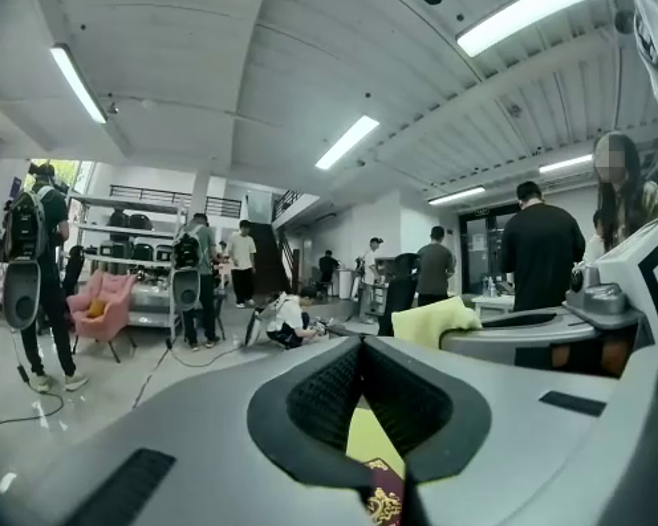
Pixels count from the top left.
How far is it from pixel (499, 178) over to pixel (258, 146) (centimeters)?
Approximately 447 centimeters.

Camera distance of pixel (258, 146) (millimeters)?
Approximately 2950 millimeters.

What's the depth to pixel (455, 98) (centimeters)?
Approximately 152 centimeters.

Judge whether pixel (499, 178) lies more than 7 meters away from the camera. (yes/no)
No.

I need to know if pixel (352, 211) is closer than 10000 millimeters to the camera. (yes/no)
Yes.

